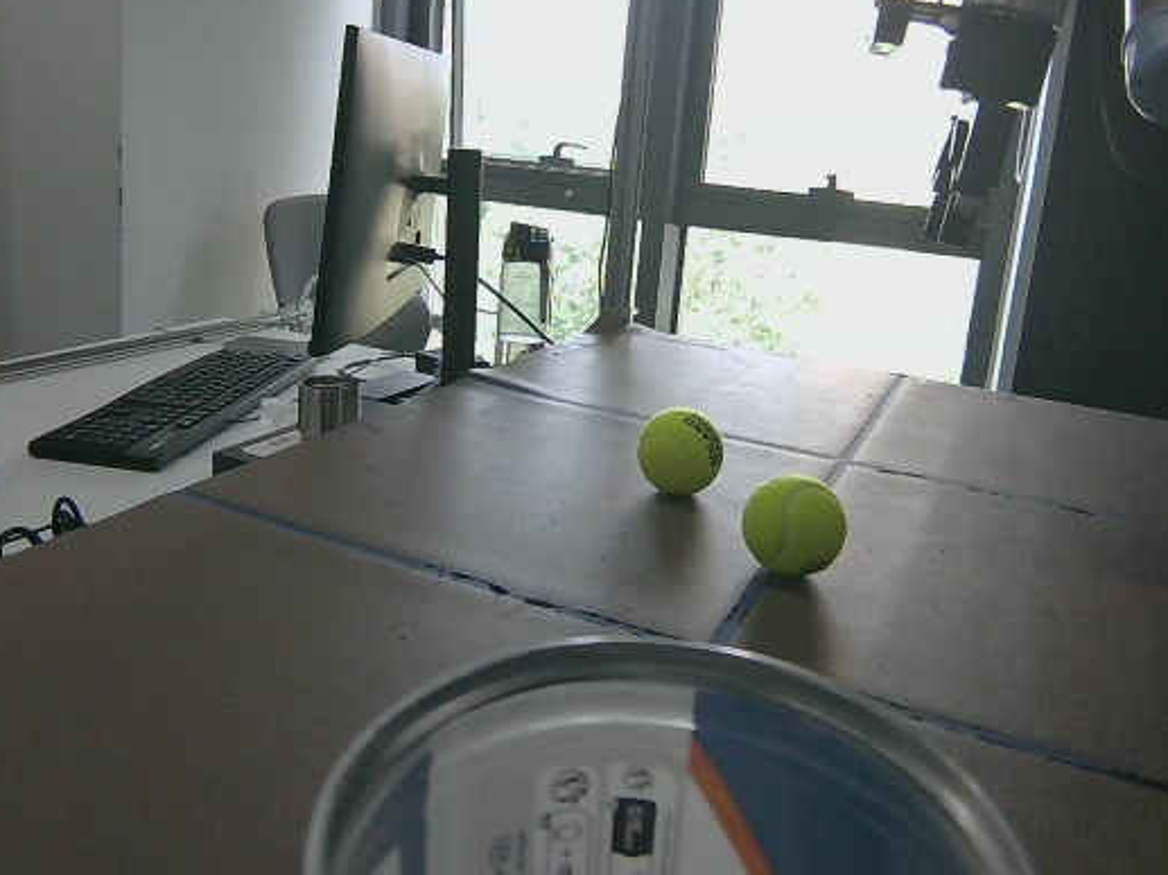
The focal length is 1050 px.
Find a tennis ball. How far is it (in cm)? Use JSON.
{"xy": [794, 523], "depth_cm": 67.8}
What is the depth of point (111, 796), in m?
0.430
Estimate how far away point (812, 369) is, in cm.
129.1
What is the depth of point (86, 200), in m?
2.279
